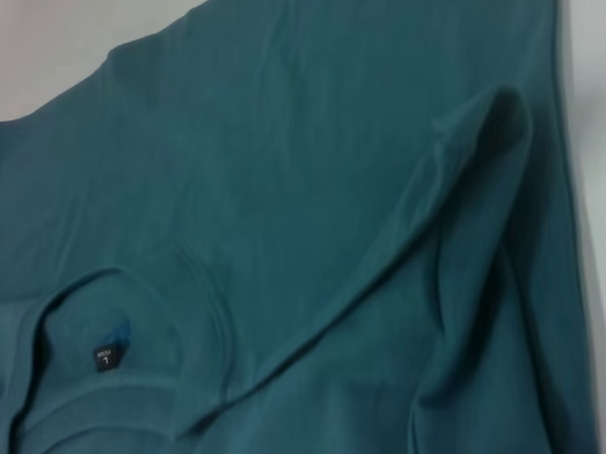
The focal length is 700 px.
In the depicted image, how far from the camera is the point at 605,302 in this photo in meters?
0.227

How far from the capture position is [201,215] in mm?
399

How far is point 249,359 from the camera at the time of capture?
0.318 meters

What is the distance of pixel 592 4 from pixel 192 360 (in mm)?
239

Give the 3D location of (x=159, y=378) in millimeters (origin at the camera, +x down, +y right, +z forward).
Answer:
(76, -72, 357)

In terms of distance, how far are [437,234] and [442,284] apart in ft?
0.059

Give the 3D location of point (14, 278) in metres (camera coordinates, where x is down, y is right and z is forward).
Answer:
(0.038, -0.211, 0.525)

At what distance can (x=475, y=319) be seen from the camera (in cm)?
24.2

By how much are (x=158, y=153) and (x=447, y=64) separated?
0.720 feet

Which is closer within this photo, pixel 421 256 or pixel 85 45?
pixel 421 256

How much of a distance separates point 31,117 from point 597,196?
0.544 metres

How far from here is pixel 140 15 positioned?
590mm

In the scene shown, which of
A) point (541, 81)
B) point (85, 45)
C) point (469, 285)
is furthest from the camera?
point (85, 45)

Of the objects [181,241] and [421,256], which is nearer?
[421,256]

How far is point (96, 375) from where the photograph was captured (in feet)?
1.297

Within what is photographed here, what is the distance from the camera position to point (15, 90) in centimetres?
71.8

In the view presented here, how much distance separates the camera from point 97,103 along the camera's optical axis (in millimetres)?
568

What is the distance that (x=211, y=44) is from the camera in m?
0.484

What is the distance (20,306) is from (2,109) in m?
0.307

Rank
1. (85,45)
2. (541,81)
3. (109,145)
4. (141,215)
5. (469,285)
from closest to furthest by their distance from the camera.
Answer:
(469,285) < (541,81) < (141,215) < (109,145) < (85,45)

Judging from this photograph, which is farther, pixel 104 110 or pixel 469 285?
pixel 104 110

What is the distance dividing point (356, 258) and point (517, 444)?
106mm

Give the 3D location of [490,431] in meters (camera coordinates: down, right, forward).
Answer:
(0.066, 0.060, 0.226)
